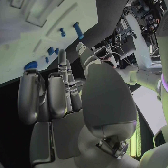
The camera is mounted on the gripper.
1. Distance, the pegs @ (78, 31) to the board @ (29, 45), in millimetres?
They're about 151mm apart.
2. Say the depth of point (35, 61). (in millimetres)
The camera is 221mm from point (35, 61).
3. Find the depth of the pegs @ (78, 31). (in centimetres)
16.6cm.
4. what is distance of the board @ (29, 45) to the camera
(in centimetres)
It's roughly 12.6cm from the lens.
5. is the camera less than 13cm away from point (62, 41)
no
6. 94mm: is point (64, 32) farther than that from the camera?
yes
